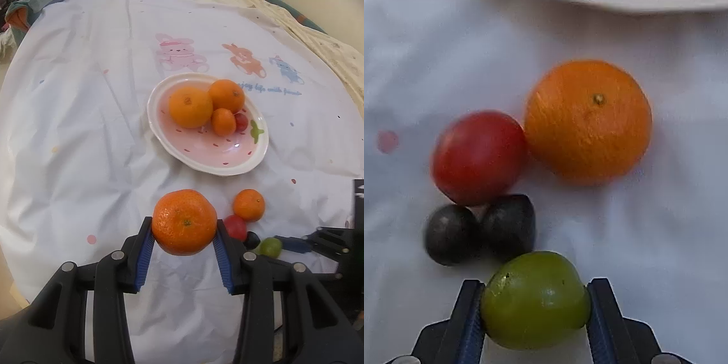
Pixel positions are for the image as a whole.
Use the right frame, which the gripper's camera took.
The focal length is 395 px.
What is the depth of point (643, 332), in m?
0.092
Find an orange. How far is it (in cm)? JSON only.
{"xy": [587, 122], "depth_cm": 12.2}
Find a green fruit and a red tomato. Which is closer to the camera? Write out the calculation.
Green fruit: at (536, 308), depth ≈ 10.7 cm
Red tomato: at (479, 157), depth ≈ 13.0 cm
Compare the depths: 10.7 < 13.0
Closer to the camera: green fruit
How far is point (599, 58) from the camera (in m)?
0.153
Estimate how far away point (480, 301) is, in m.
0.114
